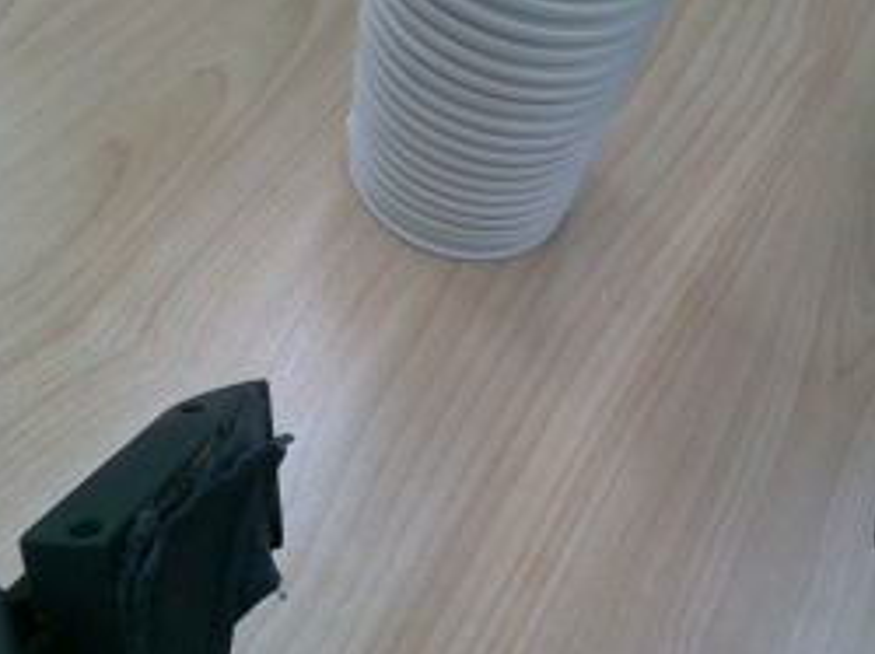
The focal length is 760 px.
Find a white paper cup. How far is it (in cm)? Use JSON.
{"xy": [491, 71], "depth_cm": 17.0}
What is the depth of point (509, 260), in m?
0.236
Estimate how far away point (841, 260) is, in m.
0.271
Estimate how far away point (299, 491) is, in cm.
19.1
